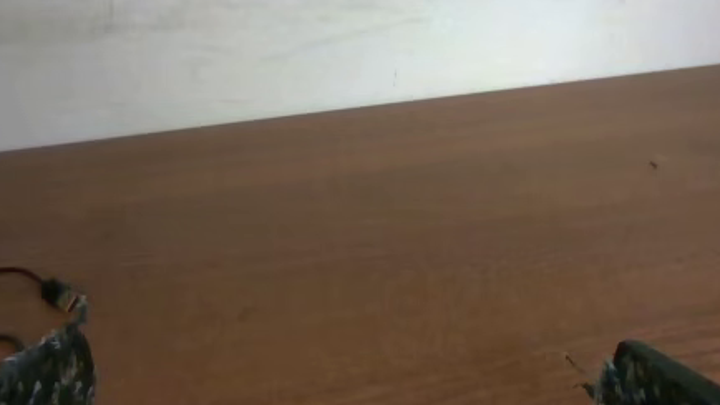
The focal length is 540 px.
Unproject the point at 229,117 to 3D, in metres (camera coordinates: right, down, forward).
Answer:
(-0.149, -0.098, 0.614)

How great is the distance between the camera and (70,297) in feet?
1.231

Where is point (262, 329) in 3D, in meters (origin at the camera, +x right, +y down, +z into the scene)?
(-0.060, 0.078, 0.339)

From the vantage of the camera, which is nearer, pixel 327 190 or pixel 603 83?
pixel 327 190

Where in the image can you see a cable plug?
(65, 299)

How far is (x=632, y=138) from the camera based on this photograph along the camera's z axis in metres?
0.513

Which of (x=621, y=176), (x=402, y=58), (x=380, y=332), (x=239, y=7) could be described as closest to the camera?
(x=380, y=332)

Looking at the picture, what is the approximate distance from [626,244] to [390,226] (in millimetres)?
169

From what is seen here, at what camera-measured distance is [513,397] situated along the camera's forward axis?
0.938ft

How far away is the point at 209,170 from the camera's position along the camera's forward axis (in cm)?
51.7

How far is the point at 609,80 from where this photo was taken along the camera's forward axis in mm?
637

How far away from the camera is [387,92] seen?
24.57 inches

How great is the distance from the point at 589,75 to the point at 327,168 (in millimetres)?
363

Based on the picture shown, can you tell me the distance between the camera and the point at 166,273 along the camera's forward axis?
39.1cm

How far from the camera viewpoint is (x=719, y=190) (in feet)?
1.415

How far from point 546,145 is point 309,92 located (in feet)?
0.872

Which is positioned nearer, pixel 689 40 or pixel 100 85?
pixel 100 85

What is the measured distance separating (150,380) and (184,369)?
0.020 meters
